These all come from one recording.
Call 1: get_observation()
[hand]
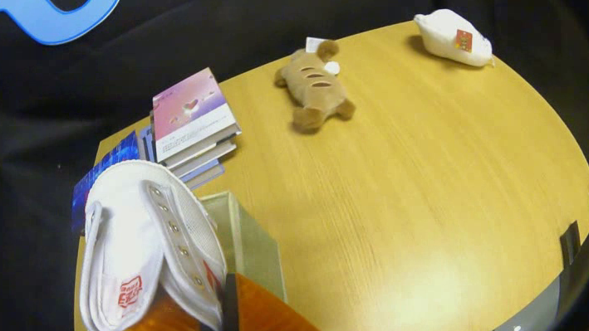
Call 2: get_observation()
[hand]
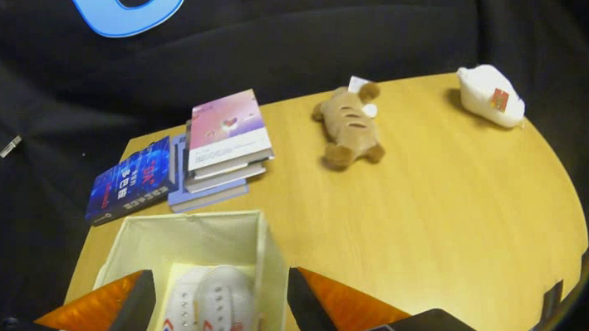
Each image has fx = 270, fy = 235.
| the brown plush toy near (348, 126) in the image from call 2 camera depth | 52.1 cm |
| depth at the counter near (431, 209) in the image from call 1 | 37.2 cm |
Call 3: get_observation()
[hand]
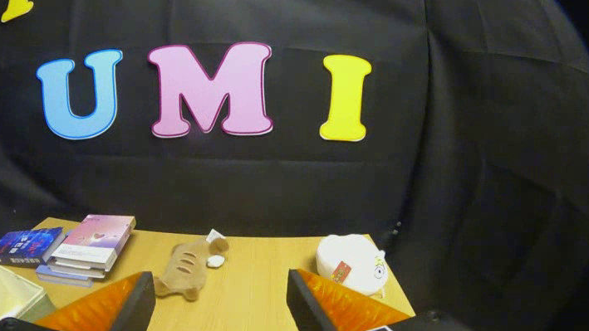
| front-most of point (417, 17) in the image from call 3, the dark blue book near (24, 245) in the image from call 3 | the dark blue book near (24, 245) in the image from call 3 |
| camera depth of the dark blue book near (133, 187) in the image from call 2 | 49.4 cm |
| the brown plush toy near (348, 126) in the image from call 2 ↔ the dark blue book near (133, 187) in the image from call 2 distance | 46.2 cm |
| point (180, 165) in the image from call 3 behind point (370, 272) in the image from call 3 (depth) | 25.5 cm |
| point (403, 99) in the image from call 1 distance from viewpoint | 50.7 cm |
